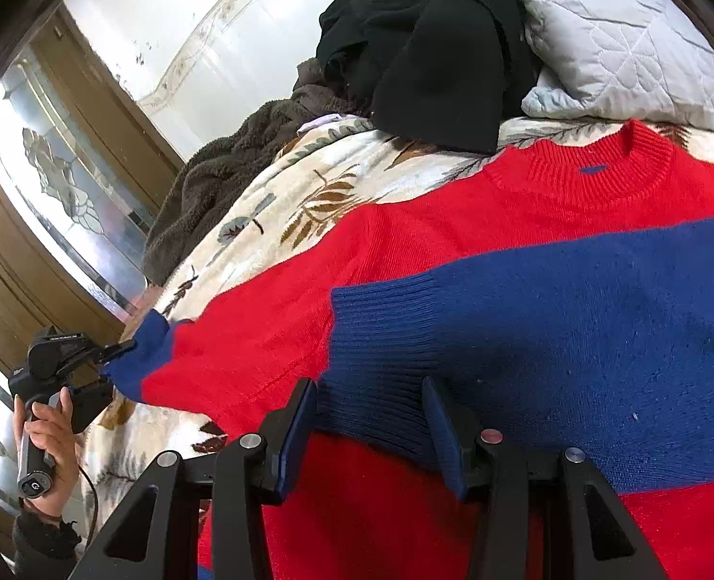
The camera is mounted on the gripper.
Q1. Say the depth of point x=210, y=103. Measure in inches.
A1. 29.7 in

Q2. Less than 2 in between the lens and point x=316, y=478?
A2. No

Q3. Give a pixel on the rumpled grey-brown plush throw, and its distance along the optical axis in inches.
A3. x=218, y=172, 19.9 in

